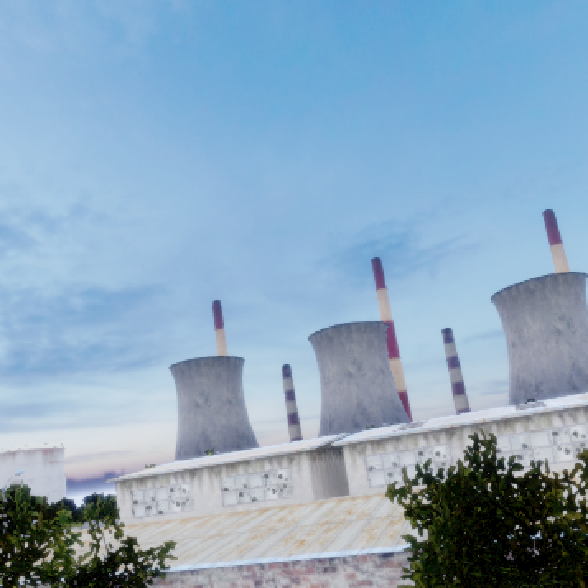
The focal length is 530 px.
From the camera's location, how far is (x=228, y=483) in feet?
178

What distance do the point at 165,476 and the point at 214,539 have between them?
25860 mm

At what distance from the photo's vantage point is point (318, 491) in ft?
116

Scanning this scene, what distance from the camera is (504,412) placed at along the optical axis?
32.6m

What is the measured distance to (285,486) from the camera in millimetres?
51567

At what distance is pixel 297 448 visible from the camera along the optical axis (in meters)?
35.3

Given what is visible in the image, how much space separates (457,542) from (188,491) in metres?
47.6

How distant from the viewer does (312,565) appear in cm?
1145

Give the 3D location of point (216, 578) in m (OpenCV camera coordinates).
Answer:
(-1.90, 7.16, 12.27)

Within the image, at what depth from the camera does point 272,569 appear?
464 inches

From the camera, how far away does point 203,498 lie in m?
37.2

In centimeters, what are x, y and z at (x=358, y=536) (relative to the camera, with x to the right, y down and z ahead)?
(161, 614, 1234)

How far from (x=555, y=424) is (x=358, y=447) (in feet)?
39.9

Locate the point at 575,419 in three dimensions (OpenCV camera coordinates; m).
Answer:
(16.43, 7.58, 29.22)

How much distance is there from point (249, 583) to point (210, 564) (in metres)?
1.18

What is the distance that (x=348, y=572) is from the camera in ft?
36.4

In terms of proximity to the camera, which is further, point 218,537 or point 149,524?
point 149,524

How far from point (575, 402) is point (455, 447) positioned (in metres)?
7.50

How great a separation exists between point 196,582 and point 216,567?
2.97ft
